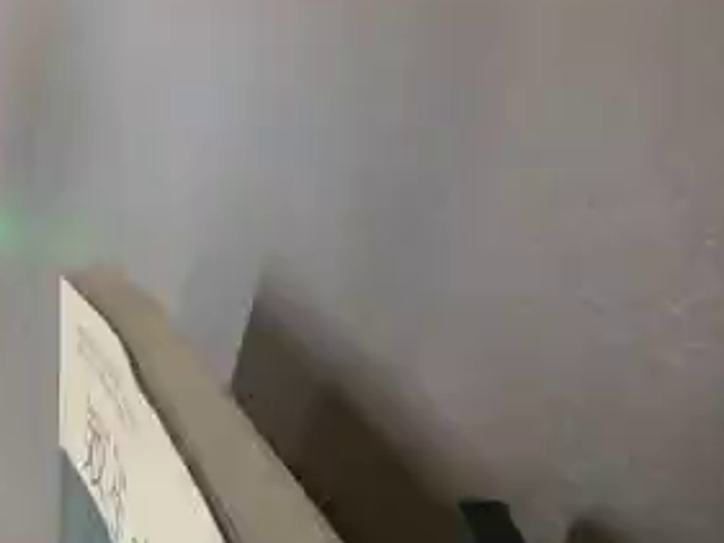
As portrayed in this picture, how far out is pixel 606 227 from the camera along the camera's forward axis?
0.465ft

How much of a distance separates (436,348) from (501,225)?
2.6cm

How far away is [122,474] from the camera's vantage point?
211 millimetres

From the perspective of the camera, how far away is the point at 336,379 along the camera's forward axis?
205mm

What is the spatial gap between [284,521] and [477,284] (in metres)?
0.049

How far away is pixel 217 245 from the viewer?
0.867ft

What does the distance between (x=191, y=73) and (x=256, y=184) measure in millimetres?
65

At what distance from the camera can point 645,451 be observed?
13.4cm

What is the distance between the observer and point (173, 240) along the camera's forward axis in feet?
0.967

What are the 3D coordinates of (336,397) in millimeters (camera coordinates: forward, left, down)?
(205, 6, 25)

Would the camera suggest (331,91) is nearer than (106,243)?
Yes

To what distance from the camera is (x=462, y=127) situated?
172 mm

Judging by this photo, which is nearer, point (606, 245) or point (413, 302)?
point (606, 245)

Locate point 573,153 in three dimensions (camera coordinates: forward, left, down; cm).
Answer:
(14.8, -3.0, -1.7)

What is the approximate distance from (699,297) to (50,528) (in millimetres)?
332

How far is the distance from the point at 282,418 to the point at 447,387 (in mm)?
64

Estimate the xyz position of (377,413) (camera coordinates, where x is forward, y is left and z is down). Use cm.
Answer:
(19.1, -0.2, 2.6)

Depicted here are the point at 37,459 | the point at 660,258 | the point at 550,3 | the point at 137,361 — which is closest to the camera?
the point at 660,258

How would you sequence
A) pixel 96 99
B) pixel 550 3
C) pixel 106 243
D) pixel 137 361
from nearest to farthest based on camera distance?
pixel 550 3
pixel 137 361
pixel 106 243
pixel 96 99

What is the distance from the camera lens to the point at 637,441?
136 mm

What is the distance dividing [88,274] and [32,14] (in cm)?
32.7

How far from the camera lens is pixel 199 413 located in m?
0.193
